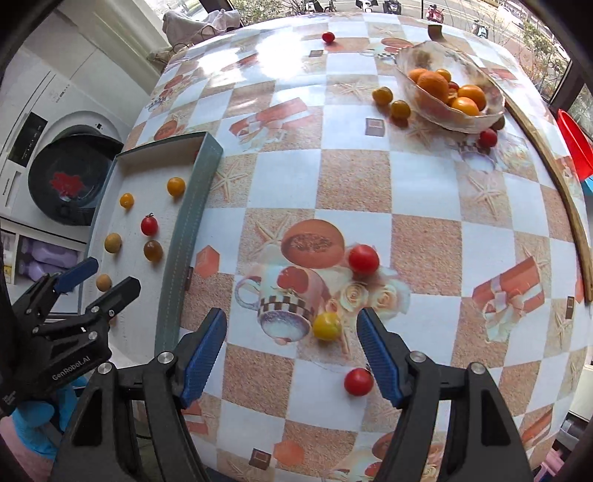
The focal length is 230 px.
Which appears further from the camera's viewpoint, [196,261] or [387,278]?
[196,261]

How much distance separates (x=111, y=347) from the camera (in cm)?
23.4

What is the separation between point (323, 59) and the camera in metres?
0.231

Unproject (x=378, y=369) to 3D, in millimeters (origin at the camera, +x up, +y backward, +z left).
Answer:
(-48, -80, -36)

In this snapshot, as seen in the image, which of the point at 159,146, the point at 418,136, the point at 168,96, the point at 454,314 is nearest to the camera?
the point at 454,314

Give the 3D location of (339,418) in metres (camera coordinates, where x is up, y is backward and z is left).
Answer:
(-0.142, -0.154, -0.042)

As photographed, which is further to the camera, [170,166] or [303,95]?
[170,166]

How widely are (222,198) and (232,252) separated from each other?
0.060m

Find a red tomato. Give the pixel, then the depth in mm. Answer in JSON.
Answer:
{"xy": [358, 381], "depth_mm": 142}

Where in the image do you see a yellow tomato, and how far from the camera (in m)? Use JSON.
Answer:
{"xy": [327, 325], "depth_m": 0.157}

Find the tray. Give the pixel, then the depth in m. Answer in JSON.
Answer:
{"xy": [185, 237], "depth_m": 0.206}

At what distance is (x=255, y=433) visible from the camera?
169mm

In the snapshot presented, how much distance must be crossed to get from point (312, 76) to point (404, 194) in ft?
0.653

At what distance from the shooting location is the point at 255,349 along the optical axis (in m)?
0.187

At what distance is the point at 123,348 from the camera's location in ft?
0.747

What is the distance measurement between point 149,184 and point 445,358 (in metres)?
0.392

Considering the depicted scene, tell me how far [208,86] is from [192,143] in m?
0.154

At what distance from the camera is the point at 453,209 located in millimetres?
160

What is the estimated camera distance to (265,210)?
20.8 centimetres

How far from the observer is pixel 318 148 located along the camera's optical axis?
0.206 m
